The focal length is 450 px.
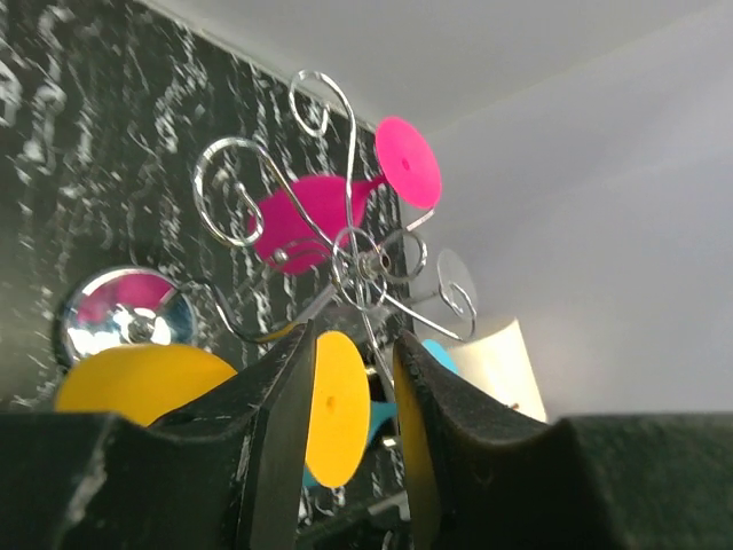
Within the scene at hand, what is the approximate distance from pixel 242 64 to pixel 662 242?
2.360 ft

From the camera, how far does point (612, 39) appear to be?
0.77m

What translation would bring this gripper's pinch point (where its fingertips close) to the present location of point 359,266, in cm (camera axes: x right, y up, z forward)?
(0.2, 2.6, 13.9)

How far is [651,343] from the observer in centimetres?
69.6

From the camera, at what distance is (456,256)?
93.8 centimetres

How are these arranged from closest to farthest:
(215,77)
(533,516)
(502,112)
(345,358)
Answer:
(533,516) < (345,358) < (215,77) < (502,112)

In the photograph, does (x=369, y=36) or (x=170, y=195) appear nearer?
(x=170, y=195)

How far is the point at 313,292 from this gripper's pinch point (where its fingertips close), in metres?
0.57

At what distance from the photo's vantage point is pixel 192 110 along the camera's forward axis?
1.996ft

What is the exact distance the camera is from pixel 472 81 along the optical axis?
2.856 ft

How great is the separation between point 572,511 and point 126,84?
0.64 m

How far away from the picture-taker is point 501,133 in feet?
3.01

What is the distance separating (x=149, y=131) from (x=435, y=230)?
61.3cm

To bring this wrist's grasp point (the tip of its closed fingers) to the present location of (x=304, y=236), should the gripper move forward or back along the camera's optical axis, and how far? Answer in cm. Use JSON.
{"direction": "forward", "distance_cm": 23.1}

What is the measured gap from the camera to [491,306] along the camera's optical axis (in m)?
0.88

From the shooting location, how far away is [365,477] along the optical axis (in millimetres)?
717

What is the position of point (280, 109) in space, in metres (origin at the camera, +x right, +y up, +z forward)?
(-0.131, 0.282, 0.748)

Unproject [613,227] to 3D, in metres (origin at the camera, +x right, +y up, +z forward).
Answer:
(0.432, 0.086, 0.754)

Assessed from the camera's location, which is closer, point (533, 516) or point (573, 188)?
point (533, 516)

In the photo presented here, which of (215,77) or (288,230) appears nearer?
(288,230)

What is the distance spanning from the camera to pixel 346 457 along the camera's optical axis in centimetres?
22.6

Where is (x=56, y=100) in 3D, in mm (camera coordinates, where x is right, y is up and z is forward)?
(-321, 190, 472)

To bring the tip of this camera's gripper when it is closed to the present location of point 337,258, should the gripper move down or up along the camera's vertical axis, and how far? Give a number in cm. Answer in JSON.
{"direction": "up", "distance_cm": 3.1}

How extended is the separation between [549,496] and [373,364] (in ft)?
2.43

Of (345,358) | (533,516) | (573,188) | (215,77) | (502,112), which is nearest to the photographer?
(533,516)

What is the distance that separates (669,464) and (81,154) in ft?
1.88

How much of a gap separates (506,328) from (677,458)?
0.67 meters
